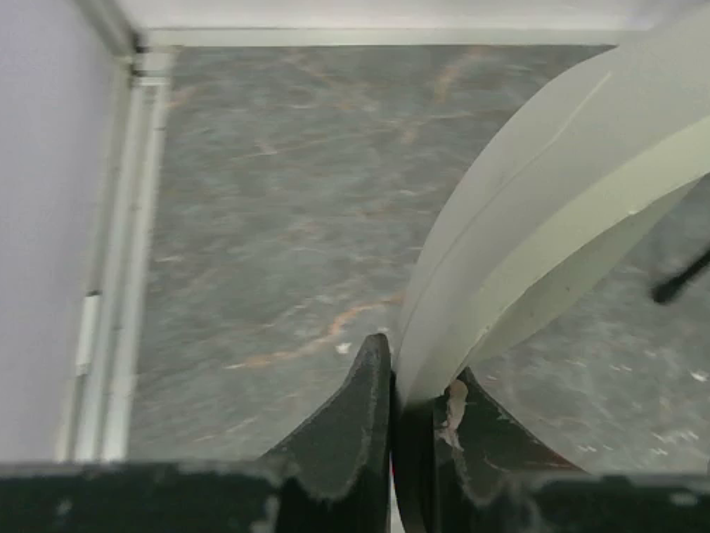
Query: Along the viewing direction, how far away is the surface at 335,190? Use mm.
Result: About 589 millimeters from the camera.
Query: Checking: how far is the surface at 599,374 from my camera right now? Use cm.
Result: Estimated at 51.3 centimeters.
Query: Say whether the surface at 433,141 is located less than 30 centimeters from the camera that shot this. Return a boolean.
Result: false
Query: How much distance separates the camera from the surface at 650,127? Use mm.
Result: The surface at 650,127 sits about 76 millimeters away.
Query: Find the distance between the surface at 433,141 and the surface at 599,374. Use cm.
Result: Approximately 27.1 centimeters.
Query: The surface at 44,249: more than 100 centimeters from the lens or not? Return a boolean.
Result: false
